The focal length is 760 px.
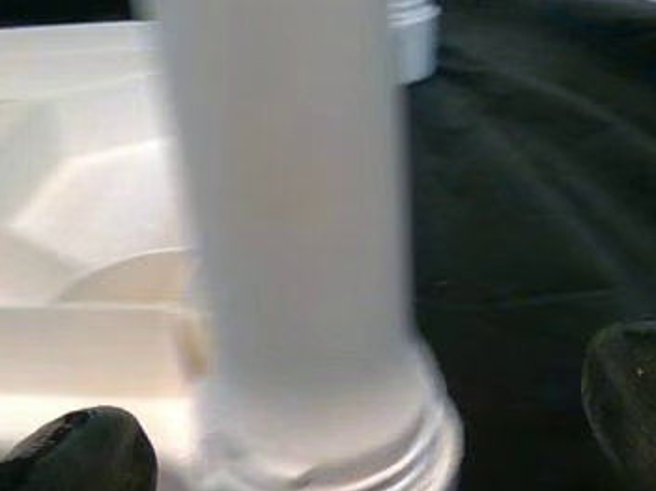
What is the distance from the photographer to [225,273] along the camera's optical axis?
0.124m

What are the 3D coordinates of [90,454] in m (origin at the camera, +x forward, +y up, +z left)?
(0.082, -0.023, 0.026)

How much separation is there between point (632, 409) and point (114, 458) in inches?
2.45

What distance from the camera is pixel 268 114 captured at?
10.8 centimetres

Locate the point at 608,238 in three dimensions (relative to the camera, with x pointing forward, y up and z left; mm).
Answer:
(325, 3, -118)

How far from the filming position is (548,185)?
14.60 inches

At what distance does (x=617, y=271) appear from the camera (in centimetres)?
30.0

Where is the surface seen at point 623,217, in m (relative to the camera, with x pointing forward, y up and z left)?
(0.340, 0.012, -0.129)

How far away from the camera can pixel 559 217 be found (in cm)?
34.0

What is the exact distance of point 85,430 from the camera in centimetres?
8.5

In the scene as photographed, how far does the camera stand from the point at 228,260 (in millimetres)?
122

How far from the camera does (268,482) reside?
0.465ft

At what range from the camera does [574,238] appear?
0.325m
